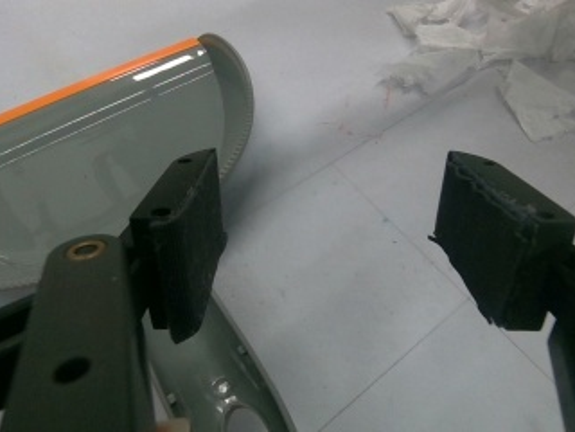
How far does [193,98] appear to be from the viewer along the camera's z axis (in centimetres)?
23.1

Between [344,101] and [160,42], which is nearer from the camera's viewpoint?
[344,101]

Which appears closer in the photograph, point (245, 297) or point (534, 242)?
point (534, 242)

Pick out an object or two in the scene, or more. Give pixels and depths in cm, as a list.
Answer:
- dustpan (61,170): 21.0 cm

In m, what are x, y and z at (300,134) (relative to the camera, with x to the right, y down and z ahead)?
(0.008, -0.045, 0.215)

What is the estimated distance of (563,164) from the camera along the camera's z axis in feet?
0.635

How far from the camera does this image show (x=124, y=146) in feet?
0.708

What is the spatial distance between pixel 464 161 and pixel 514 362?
0.095 meters

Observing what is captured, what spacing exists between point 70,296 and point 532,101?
24.4cm

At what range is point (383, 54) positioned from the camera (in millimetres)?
246

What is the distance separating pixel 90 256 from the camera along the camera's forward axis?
2.99 inches

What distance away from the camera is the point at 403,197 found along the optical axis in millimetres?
190

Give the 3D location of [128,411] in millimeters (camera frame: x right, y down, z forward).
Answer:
(-20, 24, 49)

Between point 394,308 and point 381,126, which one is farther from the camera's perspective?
point 381,126

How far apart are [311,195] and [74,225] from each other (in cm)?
11.5

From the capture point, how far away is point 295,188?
0.196 meters

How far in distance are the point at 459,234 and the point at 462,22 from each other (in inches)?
8.77

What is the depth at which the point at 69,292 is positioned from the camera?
0.067 m
